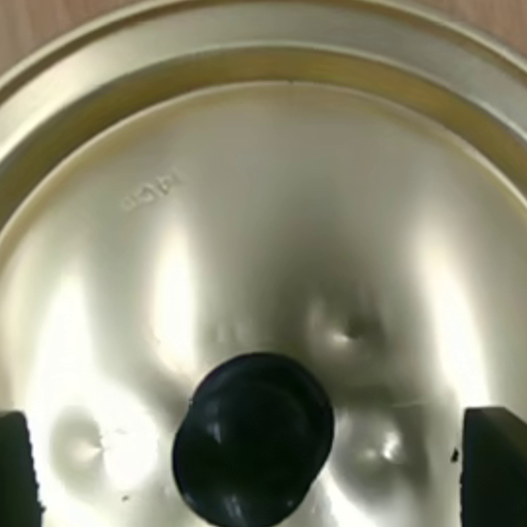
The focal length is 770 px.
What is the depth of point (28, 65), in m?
0.150
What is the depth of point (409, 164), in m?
0.157
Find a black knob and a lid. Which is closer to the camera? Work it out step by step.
Black knob: at (252, 441), depth ≈ 13.0 cm
Lid: at (319, 175), depth ≈ 15.7 cm
Comparison: 13.0 < 15.7
Closer: black knob
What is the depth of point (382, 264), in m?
0.156
